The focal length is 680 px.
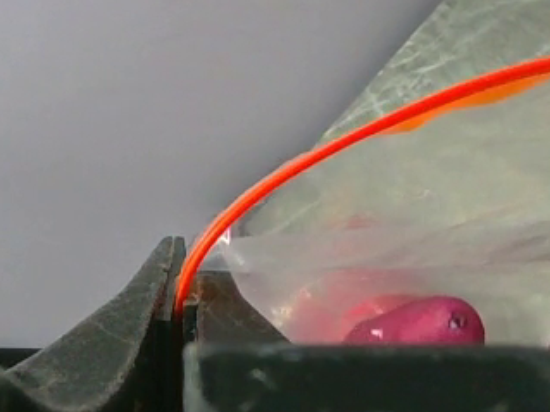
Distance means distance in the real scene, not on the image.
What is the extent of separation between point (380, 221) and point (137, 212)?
273 millimetres

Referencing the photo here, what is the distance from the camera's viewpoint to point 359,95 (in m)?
0.623

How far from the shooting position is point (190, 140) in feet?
2.129

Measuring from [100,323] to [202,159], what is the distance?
0.578m

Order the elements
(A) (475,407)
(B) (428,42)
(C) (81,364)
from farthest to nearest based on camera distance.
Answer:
(B) (428,42) > (C) (81,364) > (A) (475,407)

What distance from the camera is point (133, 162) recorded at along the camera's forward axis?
65.0 centimetres

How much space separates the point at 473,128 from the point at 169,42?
259 mm

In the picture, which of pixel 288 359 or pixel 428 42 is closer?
pixel 288 359

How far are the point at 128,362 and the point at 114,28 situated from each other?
518mm

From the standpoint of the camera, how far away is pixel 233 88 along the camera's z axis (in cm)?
62.2

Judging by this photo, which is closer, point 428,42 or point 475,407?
point 475,407

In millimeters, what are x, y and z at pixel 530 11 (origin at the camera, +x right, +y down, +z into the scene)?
(186, -143, 506)

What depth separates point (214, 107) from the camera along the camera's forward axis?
0.631 metres

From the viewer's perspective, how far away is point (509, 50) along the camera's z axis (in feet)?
1.663

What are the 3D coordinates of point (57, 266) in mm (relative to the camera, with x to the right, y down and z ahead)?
(-233, 65, 713)

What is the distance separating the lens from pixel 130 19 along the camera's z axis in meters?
0.551

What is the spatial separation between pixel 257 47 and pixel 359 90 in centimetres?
11.7

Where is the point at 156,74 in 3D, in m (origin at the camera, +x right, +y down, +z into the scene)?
(-0.106, -0.116, 0.591)

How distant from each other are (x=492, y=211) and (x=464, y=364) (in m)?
0.443

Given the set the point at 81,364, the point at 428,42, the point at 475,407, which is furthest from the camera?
the point at 428,42

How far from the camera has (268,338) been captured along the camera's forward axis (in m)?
0.089

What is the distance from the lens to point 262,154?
0.680 m
